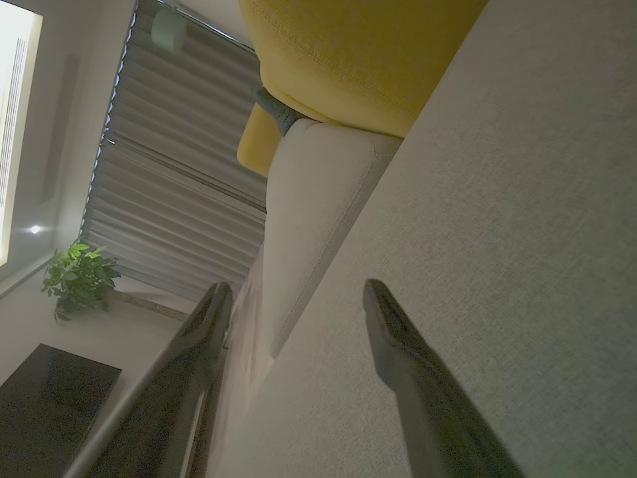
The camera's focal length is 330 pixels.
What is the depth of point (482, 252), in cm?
20.5
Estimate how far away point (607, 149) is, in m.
0.16
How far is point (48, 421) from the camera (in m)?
2.33
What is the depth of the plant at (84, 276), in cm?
327.3
